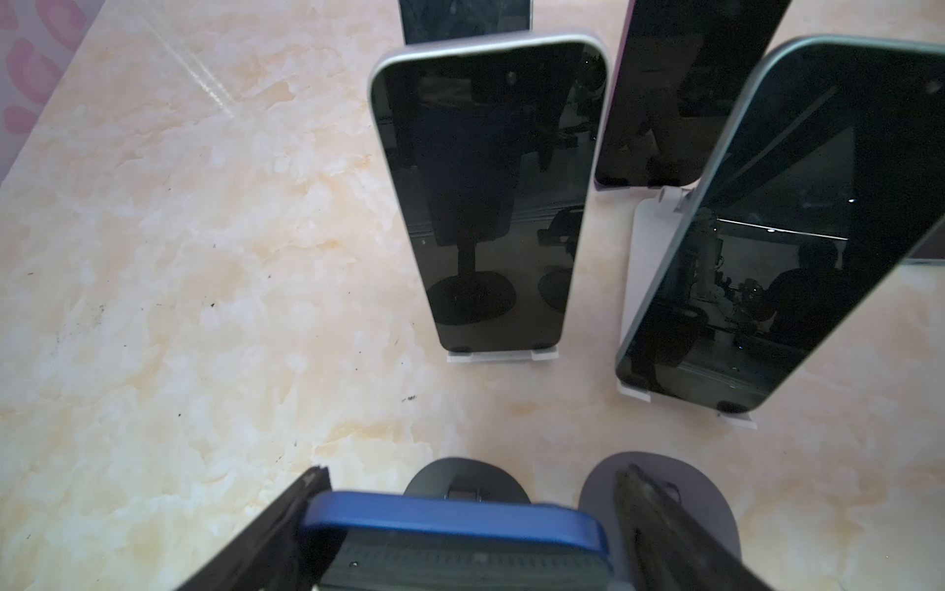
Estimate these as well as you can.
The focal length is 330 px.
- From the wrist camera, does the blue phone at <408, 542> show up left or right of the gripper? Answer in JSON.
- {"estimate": "left"}
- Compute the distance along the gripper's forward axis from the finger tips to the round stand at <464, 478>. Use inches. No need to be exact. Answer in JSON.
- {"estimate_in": 3}
